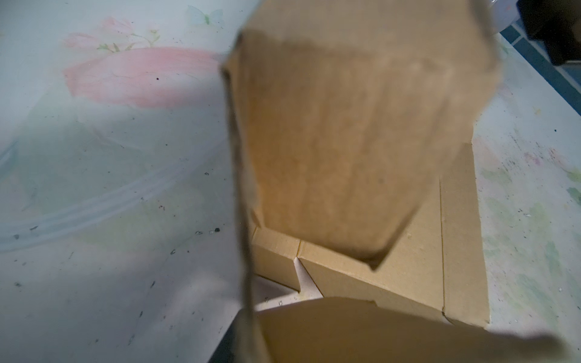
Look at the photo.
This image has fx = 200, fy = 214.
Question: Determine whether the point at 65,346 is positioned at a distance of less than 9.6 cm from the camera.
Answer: no

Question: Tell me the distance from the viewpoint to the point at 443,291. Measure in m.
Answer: 0.172 m

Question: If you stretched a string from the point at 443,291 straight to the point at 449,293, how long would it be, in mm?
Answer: 6 mm

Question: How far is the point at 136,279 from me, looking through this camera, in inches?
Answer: 5.6 in

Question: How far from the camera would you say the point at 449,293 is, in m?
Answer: 0.173 m

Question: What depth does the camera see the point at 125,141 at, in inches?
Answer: 6.8 in

